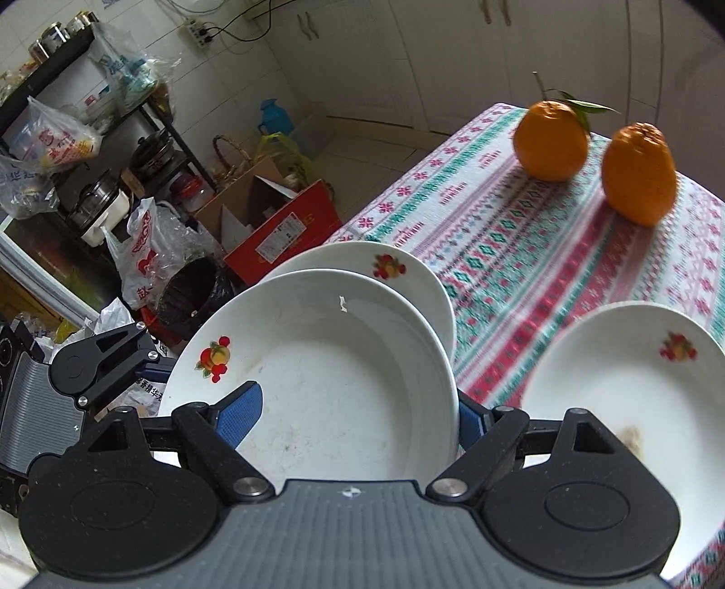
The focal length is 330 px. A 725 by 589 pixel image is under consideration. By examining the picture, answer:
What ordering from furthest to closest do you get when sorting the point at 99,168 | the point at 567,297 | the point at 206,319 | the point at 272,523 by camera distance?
the point at 99,168
the point at 206,319
the point at 567,297
the point at 272,523

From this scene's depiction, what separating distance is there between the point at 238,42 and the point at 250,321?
5.601 feet

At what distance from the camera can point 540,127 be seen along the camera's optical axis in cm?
23.2

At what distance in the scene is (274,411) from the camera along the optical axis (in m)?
0.17

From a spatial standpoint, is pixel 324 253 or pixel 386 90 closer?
pixel 324 253

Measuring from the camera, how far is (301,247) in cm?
85.3

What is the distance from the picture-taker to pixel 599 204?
24.2 cm

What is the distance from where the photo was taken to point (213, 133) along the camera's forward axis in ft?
4.54

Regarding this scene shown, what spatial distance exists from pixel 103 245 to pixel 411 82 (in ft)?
4.25

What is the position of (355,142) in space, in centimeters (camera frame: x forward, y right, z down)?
(149.9, 2.0, -81.7)

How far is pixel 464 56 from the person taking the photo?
0.77 metres

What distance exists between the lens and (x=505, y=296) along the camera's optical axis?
234mm

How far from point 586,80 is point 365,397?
954 millimetres

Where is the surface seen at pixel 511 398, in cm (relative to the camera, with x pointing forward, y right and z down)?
(19.5, 10.4, 5.7)

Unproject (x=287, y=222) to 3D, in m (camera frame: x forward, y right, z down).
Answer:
(0.780, -0.153, -0.212)

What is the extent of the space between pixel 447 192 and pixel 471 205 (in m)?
0.03

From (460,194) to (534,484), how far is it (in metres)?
0.30

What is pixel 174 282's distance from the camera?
938 millimetres

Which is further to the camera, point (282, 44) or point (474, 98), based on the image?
point (282, 44)

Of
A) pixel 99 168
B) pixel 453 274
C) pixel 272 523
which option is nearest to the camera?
pixel 272 523

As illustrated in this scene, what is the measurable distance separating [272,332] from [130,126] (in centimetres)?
156.6

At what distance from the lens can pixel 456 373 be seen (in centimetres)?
21.9

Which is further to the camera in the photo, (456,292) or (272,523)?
(456,292)
